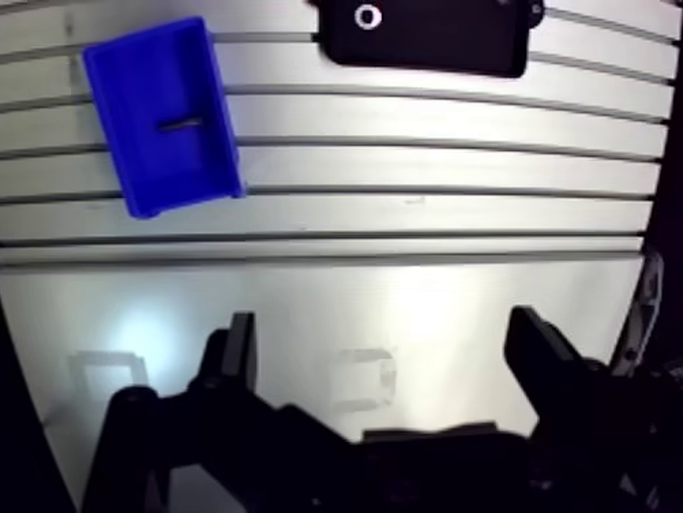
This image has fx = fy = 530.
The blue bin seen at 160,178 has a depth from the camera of 0.482 meters.
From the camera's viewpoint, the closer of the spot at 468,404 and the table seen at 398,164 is the table seen at 398,164.
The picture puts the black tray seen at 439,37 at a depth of 0.463 meters.
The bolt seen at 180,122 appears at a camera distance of 0.459 meters.
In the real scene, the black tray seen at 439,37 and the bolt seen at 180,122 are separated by 0.258 meters, point to point.
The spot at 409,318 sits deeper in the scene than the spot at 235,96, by 0.125 meters.
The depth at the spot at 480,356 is 0.636 meters.
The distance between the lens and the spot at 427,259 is 0.568 meters.
